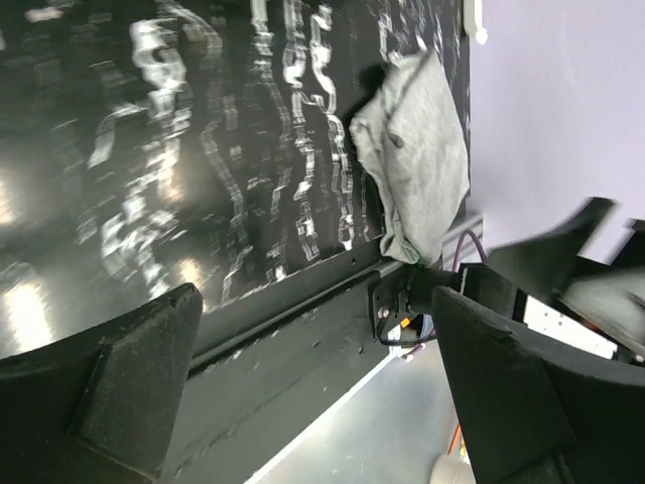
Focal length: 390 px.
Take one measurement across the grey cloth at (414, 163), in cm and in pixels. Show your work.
Physical size ~ 25.7 cm
Edges: (390, 67), (438, 257)
Size in pixels = sqrt((438 - 390)**2 + (257 - 67)**2) = 196 px
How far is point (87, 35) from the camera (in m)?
0.221
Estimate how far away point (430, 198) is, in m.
0.500
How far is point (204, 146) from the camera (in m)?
0.286
